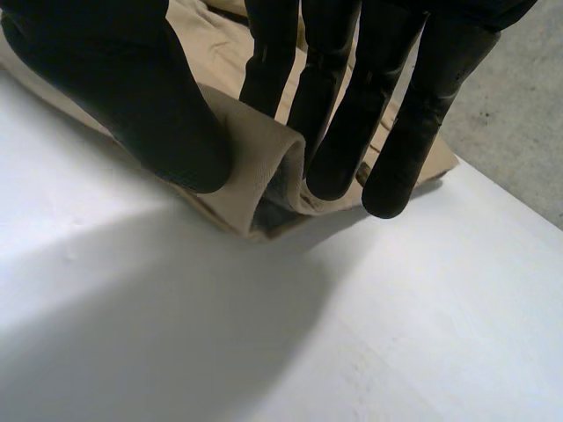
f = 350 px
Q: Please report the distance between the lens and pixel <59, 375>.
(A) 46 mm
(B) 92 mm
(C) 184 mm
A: B
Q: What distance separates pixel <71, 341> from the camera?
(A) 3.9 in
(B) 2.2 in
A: A
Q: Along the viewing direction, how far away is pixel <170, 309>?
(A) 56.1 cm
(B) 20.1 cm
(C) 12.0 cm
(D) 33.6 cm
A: C
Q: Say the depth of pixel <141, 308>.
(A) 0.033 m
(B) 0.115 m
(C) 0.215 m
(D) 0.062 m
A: B
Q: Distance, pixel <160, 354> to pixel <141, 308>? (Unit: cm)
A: 1.7 cm
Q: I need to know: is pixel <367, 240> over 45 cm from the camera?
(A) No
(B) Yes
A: A
